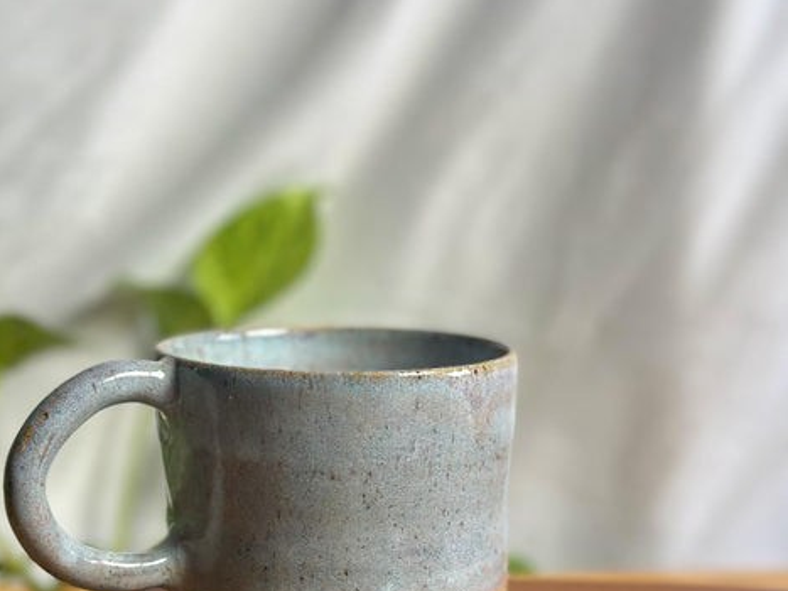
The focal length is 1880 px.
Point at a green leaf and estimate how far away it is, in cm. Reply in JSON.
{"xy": [255, 254], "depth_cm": 65.5}
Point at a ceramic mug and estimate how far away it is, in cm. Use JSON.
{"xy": [304, 500], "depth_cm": 45.6}
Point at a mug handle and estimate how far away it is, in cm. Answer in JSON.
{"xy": [44, 453], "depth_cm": 45.6}
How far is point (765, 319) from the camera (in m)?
0.687
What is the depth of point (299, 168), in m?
0.673
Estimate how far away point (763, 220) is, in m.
0.678
